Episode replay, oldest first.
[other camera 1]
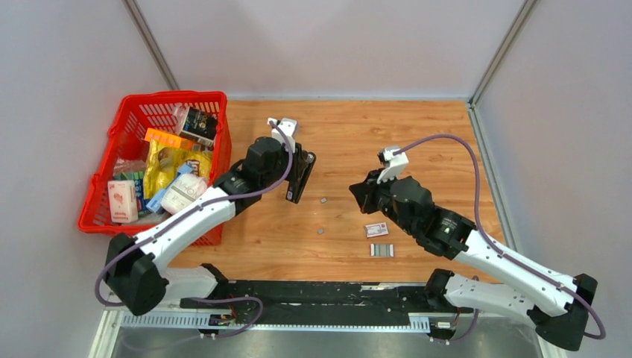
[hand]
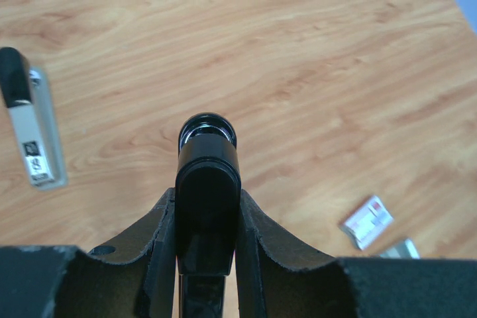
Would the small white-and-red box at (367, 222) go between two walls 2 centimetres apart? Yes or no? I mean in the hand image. No
